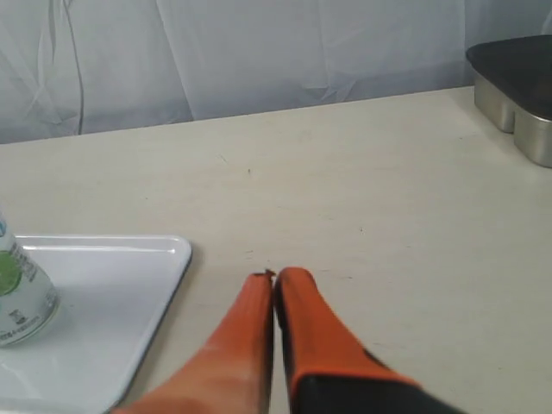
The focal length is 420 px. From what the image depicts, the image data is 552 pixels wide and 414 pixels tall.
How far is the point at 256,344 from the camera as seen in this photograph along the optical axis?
80 millimetres

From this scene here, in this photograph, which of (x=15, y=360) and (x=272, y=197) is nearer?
(x=15, y=360)

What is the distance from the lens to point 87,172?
0.618 m

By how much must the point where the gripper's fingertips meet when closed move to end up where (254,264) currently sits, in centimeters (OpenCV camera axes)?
(-2.2, 4.2, 30.3)

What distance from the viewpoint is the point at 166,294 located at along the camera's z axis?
1.313 ft

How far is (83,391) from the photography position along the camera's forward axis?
0.335 meters

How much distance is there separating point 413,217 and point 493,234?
0.246ft

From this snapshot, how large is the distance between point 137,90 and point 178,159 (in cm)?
21.0

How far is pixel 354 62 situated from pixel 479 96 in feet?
0.649

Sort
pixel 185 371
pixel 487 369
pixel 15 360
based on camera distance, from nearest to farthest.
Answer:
1. pixel 185 371
2. pixel 487 369
3. pixel 15 360

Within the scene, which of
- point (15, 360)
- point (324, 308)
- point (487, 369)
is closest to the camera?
point (324, 308)

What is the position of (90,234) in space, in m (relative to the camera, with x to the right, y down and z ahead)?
(-0.213, 0.053, 0.496)

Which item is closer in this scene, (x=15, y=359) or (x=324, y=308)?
(x=324, y=308)

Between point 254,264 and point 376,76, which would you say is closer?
point 254,264

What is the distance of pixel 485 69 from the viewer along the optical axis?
22.28 inches

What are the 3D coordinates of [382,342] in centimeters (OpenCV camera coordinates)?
(8.4, 12.1, 33.5)

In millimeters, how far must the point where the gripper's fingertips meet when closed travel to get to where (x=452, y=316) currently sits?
276

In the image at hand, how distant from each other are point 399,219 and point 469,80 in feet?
1.245

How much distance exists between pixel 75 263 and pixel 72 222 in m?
0.080

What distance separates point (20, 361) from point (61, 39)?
52.8cm

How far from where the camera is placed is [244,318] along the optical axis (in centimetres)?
9.0

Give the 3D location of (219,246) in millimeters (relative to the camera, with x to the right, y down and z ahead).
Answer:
(-59, 62, 451)

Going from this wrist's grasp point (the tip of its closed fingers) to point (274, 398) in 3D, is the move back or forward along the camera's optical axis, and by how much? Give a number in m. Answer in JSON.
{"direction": "forward", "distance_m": 0.189}

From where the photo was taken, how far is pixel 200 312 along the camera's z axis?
0.382 metres

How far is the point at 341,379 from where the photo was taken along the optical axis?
0.222 feet

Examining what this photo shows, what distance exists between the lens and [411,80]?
0.708 m

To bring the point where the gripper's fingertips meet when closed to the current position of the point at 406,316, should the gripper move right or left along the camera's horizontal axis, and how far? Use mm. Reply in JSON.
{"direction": "right", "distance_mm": 107}
